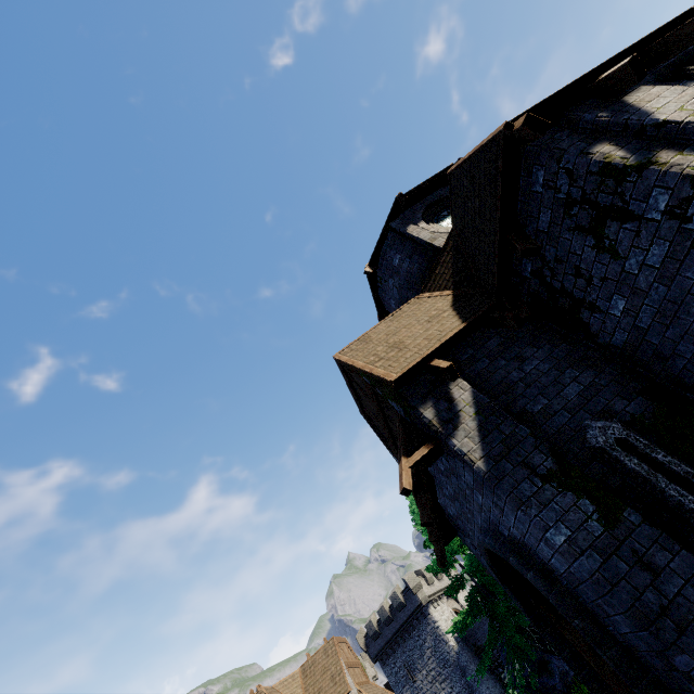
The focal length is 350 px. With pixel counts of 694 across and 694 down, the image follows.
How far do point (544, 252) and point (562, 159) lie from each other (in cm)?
143

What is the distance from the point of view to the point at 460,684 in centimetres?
3497

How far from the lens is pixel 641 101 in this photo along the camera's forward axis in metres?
4.36

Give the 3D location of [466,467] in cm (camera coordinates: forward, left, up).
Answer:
(530, -183, -185)

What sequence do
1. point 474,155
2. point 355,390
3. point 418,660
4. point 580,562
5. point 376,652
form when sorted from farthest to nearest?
1. point 376,652
2. point 418,660
3. point 355,390
4. point 474,155
5. point 580,562

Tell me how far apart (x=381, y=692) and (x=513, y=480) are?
29.7m

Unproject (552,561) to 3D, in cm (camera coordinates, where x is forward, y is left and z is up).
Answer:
(460, -272, -284)

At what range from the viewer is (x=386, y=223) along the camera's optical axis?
38.0 ft

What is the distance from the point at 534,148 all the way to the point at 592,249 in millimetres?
1643

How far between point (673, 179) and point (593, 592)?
472cm

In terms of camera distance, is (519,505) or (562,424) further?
(562,424)

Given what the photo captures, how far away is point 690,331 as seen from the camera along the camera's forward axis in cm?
446

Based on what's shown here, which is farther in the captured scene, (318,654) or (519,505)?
(318,654)

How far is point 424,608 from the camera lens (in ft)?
128

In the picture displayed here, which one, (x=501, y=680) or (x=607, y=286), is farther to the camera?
(x=501, y=680)

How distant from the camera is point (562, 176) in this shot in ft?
15.2

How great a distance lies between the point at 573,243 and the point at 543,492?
354cm

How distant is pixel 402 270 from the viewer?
1132 cm

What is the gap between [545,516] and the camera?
171 inches

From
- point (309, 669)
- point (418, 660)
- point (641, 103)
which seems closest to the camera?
point (641, 103)

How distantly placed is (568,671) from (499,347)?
49.0 feet

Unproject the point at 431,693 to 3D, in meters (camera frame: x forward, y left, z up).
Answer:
(36.41, -8.82, -36.35)

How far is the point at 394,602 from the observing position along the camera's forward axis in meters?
40.4
